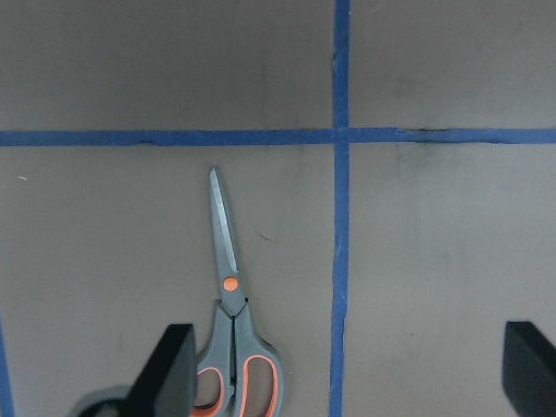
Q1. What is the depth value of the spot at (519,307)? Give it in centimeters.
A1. About 36.3cm.

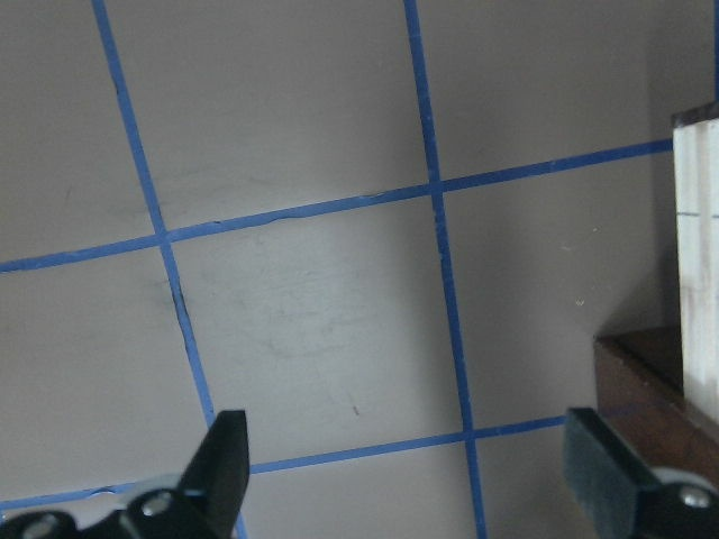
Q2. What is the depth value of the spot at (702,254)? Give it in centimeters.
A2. About 34.2cm.

